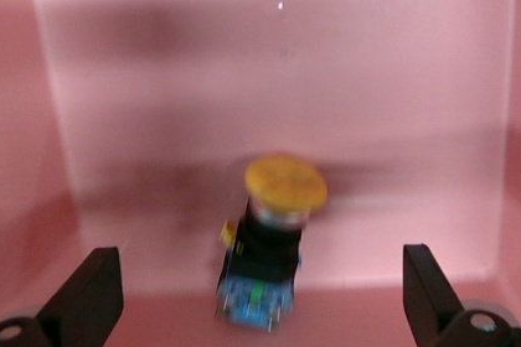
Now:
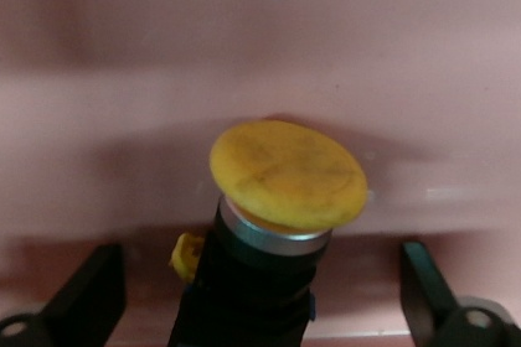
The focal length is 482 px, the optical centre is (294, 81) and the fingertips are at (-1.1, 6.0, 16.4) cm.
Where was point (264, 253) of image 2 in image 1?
[271, 229]
